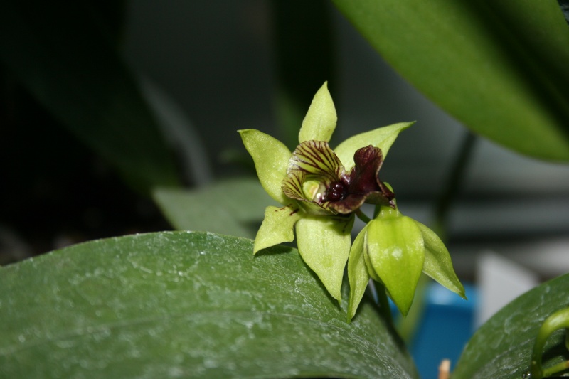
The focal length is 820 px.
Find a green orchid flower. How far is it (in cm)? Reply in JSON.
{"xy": [320, 187], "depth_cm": 13.9}
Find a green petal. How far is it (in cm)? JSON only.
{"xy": [396, 257], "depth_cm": 11.9}
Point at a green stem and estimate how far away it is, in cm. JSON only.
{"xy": [453, 185], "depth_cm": 20.2}
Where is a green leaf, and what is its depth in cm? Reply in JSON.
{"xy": [216, 206], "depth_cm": 17.6}
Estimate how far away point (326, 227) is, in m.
0.13
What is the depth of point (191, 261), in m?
0.12
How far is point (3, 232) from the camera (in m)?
0.21
